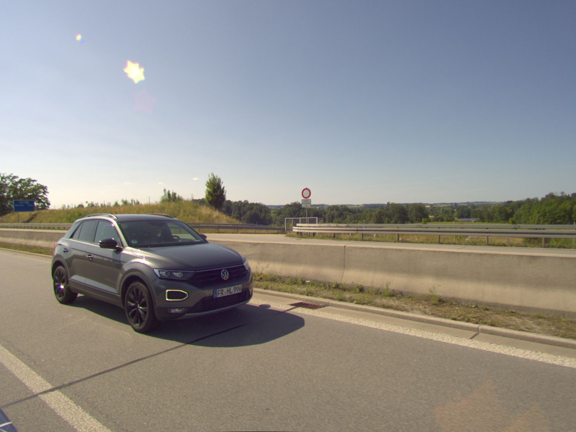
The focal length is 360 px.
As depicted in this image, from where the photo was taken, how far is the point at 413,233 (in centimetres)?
1848

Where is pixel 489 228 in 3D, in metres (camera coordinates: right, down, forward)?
(8.92, 0.54, 16.73)

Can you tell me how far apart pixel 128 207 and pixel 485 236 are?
57.4 metres

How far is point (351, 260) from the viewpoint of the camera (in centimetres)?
727

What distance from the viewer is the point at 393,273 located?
265 inches

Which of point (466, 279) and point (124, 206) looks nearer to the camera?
point (466, 279)

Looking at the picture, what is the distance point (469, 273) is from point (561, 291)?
114cm

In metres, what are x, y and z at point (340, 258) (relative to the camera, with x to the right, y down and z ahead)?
(1.05, 0.84, 7.37)

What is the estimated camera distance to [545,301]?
17.5 ft

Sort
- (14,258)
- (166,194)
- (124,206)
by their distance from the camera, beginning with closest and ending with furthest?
(14,258)
(166,194)
(124,206)

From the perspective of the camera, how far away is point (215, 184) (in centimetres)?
4530

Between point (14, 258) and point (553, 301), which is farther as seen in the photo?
point (14, 258)

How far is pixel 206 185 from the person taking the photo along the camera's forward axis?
149 ft

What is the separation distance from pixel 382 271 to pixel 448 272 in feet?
3.69

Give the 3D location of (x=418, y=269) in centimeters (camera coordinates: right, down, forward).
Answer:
(228, 92, 651)

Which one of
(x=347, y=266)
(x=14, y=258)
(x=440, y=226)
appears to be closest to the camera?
(x=347, y=266)

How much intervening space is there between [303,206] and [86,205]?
6081cm

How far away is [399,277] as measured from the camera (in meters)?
6.68

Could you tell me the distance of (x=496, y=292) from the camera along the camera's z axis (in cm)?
572

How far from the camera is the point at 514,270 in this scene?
5641mm

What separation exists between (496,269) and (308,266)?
135 inches

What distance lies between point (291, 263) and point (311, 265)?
55cm

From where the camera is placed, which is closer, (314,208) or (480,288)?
(480,288)
